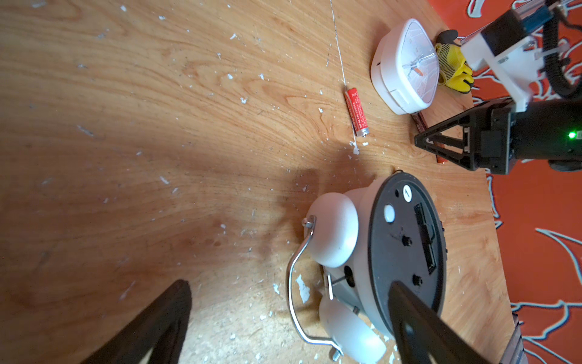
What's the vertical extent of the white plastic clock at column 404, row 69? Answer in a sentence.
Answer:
It's 46 millimetres tall.
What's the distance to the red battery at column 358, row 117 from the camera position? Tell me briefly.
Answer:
Roughly 218 millimetres.
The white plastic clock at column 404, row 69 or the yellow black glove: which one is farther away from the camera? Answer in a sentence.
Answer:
The yellow black glove is more distant.
